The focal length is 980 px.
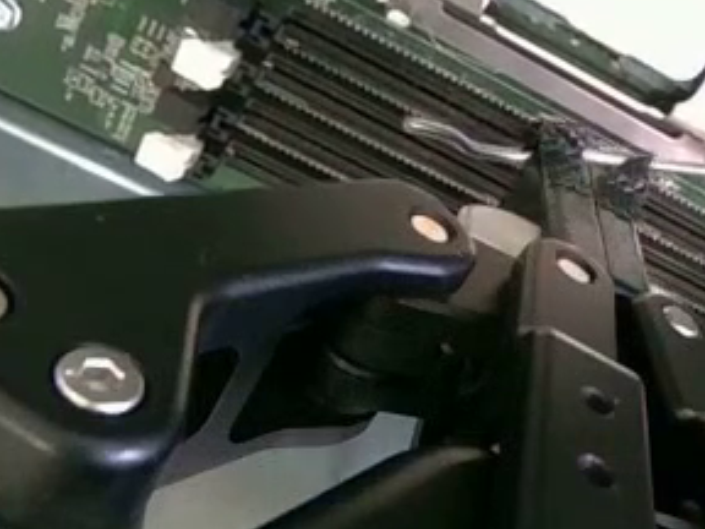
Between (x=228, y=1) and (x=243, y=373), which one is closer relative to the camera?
(x=243, y=373)

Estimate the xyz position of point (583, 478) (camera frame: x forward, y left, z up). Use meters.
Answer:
(0.079, -0.019, -0.018)

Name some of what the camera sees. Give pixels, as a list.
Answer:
- thin wire lever (461, 138)

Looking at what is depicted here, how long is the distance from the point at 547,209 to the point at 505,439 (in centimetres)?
5.6

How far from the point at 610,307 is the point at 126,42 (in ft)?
0.390

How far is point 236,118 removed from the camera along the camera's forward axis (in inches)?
7.34

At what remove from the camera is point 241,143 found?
0.194 metres

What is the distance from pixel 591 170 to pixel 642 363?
0.051 meters

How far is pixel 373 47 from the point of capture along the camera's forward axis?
7.19 inches

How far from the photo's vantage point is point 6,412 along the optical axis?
71 mm

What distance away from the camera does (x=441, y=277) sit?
0.109 meters

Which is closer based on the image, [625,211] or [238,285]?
[238,285]

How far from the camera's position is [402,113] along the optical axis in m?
0.188

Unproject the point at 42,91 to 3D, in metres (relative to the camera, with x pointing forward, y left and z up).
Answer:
(0.202, 0.060, 0.034)

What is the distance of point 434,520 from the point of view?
79 mm

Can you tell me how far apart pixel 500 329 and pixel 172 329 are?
0.042 meters

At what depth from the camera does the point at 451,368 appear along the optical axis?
0.363ft

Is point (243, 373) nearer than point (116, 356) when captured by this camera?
No
